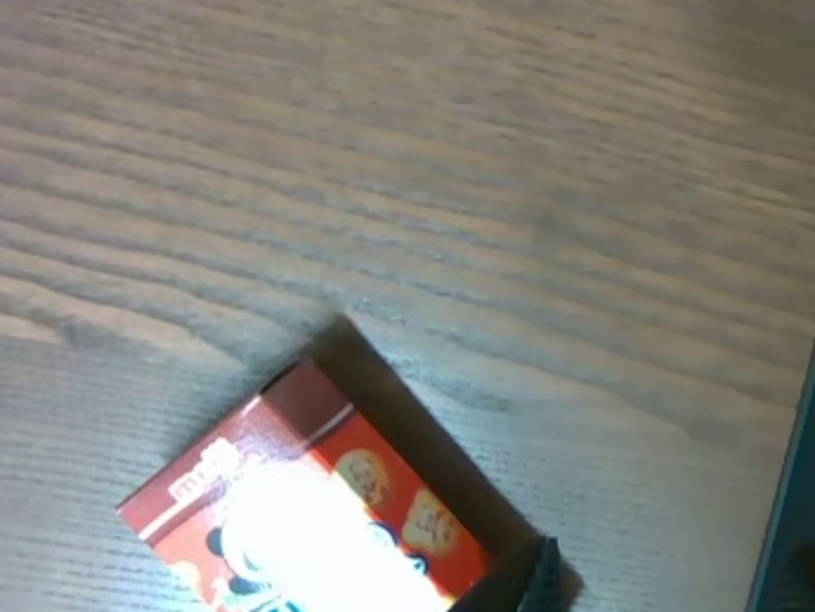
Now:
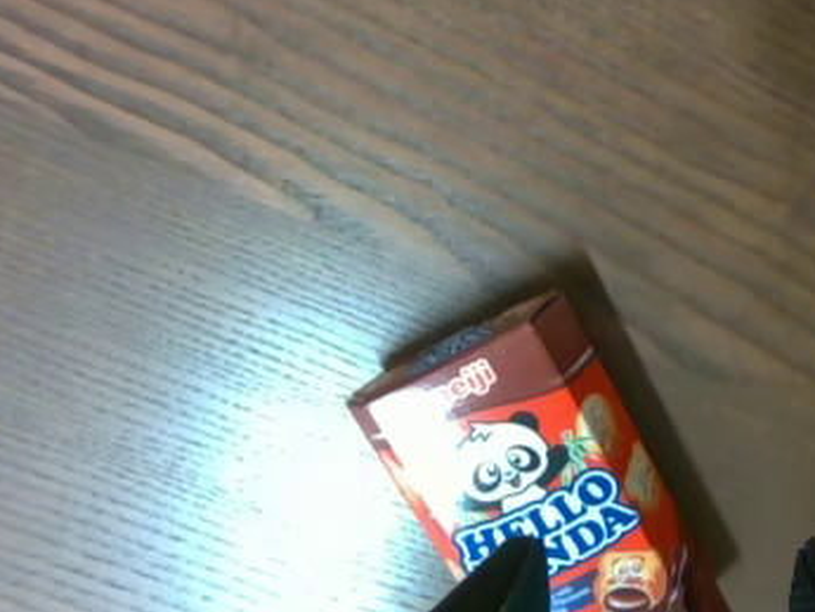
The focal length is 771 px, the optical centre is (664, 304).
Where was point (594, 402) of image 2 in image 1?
[355, 459]
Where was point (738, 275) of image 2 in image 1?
[501, 302]
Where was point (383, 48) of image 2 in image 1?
[96, 164]
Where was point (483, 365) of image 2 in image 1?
[223, 445]
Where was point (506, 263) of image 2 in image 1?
[268, 341]
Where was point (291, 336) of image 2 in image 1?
[71, 459]
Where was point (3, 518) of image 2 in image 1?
out of view
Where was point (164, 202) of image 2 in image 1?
out of view
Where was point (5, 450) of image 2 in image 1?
out of view
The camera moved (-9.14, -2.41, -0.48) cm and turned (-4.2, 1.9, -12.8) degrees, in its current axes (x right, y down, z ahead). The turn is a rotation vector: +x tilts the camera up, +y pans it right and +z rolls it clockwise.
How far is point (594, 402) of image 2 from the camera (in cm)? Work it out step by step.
Match in image 1: (355, 459)
Lens distortion: small
Corrected for the turn = (355, 459) rotated by (4.2, -1.9, 12.8) degrees = (307, 328)
Shift in x = 307 - 594 = -287 px
Pixels from centre = 307 - 664 = -357 px
Depth = (focal length * move right - pixels from centre * move ahead) / shift = (771 * (-9.14) - (-357) * (-0.48)) / (-287) = (-7046.94 - 171.36) / (-287) = -7218.3 / (-287) = 25.2 cm
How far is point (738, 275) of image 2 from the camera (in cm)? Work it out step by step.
Match in image 1: (501, 302)
Lens distortion: small
Corrected for the turn = (501, 302) rotated by (4.2, -1.9, 12.8) degrees = (484, 206)
Shift in x = 484 - 738 = -254 px
Pixels from centre = 484 - 664 = -180 px
Depth = (focal length * move right - pixels from centre * move ahead) / shift = (771 * (-9.14) - (-180) * (-0.48)) / (-254) = (-7046.94 - 86.4) / (-254) = -7133.34 / (-254) = 28.1 cm
